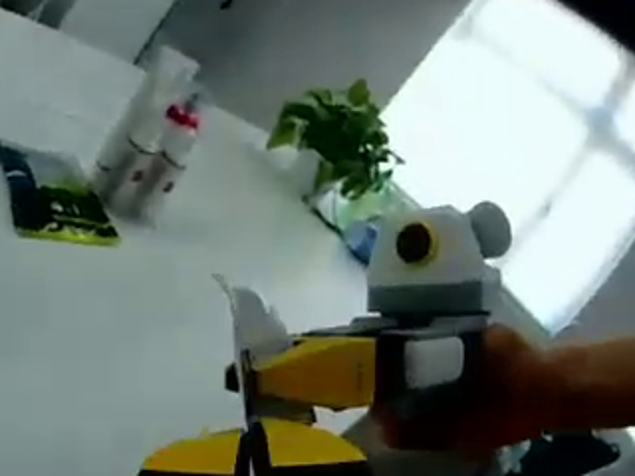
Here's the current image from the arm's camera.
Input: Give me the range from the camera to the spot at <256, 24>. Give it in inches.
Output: 116.9
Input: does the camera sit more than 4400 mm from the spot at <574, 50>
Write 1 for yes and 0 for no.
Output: 0
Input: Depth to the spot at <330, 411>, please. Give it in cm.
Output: 41.4
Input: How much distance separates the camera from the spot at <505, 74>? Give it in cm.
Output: 223.7
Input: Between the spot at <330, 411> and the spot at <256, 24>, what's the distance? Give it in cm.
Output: 318.4
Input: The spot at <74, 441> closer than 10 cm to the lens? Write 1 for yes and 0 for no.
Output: 0
